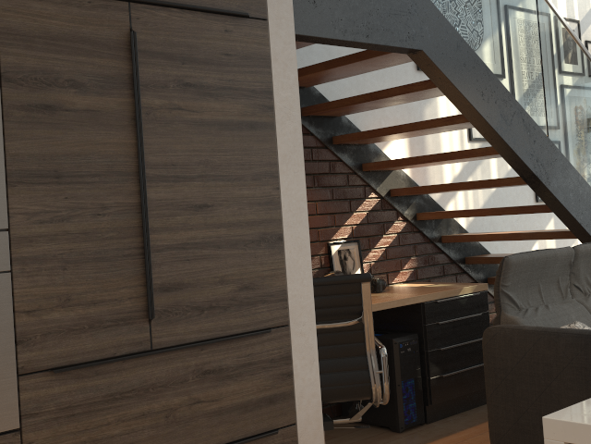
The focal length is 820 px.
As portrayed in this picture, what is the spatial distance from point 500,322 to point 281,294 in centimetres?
150

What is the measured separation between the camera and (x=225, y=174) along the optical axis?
291 centimetres

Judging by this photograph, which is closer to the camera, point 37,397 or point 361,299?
point 37,397

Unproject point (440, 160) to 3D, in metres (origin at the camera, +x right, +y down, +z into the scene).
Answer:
(0.86, -0.36, 4.85)

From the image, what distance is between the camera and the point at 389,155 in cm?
552

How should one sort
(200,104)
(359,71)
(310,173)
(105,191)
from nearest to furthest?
(105,191) < (200,104) < (359,71) < (310,173)

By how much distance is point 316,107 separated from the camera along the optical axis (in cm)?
489

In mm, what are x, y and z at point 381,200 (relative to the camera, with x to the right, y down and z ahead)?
(575, -146, 5464)

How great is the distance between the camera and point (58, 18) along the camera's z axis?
2.51 m

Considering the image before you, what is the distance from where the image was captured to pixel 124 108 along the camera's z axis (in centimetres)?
265

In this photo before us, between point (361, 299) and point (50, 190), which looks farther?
point (361, 299)

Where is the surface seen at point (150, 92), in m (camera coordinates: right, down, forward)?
(-0.48, -0.43, 2.72)

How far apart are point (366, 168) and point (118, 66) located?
9.40ft

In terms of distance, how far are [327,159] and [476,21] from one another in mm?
1314

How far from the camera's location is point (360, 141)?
202 inches

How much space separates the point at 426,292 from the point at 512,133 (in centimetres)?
109

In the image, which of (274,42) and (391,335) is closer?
(274,42)

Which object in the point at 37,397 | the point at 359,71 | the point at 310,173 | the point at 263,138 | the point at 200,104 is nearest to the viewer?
the point at 37,397

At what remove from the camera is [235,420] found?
9.49 feet

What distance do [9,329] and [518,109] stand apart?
304 cm

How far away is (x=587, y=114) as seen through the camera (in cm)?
501

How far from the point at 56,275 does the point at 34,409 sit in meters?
0.39

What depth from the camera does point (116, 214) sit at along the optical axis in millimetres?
2614
